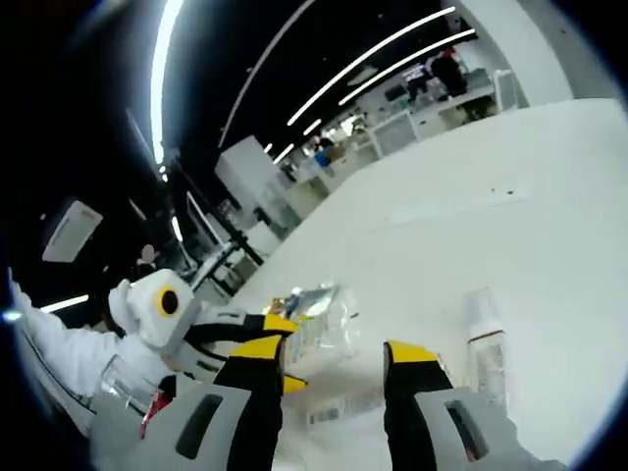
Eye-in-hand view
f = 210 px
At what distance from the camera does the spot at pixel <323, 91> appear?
It's roughly 3.974m from the lens.

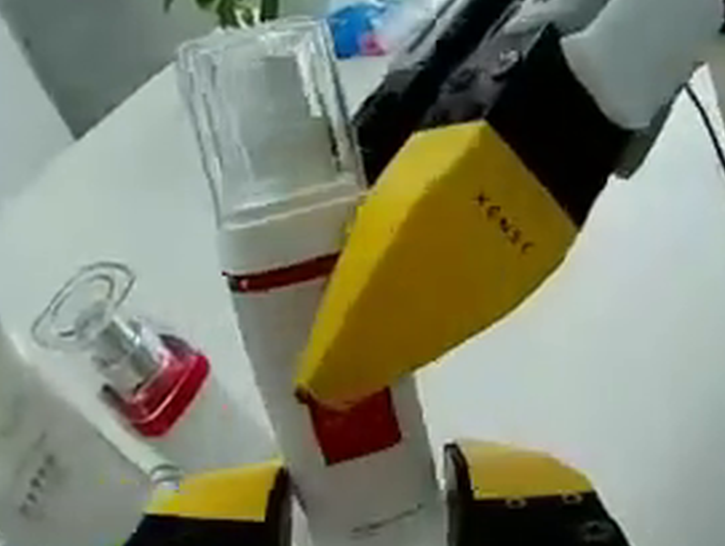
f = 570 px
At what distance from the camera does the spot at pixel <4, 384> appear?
It's roughly 0.145m from the lens.

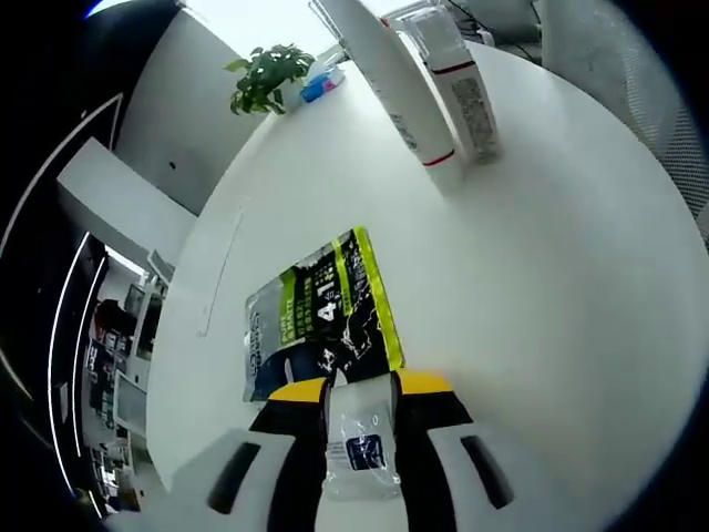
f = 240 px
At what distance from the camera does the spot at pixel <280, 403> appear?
It's roughly 0.078m from the lens.

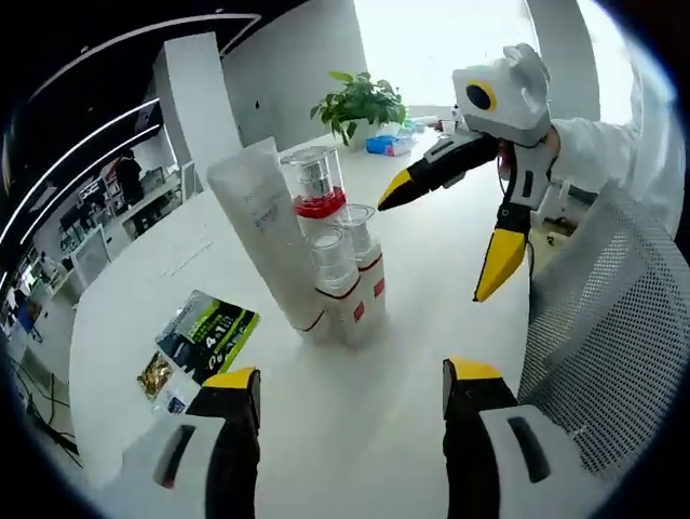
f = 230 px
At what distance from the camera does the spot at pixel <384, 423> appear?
It's roughly 0.151m from the lens.

